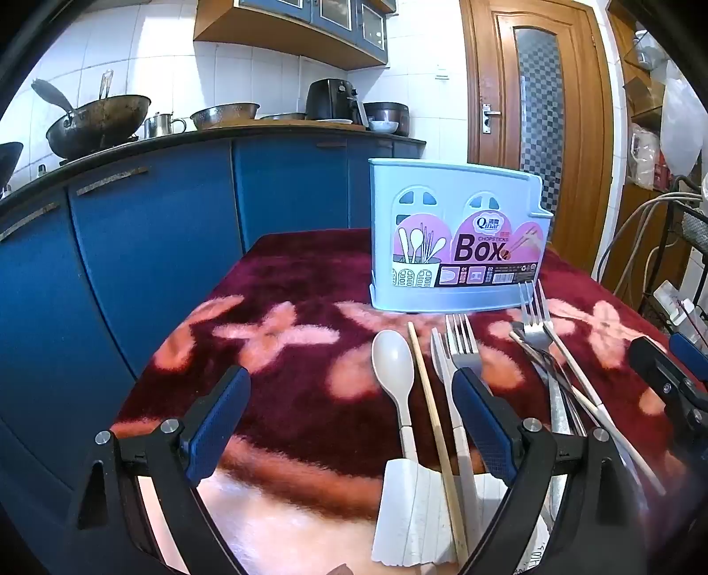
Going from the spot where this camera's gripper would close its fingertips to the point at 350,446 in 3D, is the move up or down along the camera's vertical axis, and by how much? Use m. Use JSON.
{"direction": "down", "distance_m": 0.045}

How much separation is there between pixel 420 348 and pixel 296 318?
0.370 feet

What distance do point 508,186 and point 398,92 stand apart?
5.272ft

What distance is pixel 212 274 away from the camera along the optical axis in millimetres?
570

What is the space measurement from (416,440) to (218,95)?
50.66 inches

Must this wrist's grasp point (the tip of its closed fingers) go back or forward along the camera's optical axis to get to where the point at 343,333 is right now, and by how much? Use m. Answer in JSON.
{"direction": "forward", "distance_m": 0.091}

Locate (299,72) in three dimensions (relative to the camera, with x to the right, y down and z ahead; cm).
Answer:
(-29.2, -120.5, 108.9)

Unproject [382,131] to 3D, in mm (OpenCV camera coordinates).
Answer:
(141, -777, 1120)

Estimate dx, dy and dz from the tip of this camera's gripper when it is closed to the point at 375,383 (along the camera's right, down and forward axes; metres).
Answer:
(0.014, 0.022, 0.038)

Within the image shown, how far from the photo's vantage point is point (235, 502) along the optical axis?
93 millimetres

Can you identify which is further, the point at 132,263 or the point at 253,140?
the point at 253,140

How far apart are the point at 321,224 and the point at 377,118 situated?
0.82 meters

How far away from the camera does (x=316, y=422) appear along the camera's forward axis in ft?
0.46

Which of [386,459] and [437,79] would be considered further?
[437,79]

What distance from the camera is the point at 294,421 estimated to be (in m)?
0.14

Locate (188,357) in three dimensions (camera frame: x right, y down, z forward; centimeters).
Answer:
(-12.6, 4.8, 17.7)

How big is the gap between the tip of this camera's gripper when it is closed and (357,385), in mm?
43

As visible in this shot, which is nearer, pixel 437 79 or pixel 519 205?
pixel 519 205

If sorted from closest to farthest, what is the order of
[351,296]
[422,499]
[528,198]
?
[422,499] → [528,198] → [351,296]

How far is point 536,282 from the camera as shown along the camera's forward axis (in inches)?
10.79

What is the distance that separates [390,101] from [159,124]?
52.52 inches

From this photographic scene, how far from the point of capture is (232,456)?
0.12 meters

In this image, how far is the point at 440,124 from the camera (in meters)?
1.30

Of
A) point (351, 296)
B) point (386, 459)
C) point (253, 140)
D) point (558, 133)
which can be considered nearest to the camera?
point (386, 459)

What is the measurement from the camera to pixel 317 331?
0.22 meters

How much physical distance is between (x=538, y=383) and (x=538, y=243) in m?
0.15

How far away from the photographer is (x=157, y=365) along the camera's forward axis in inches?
6.55
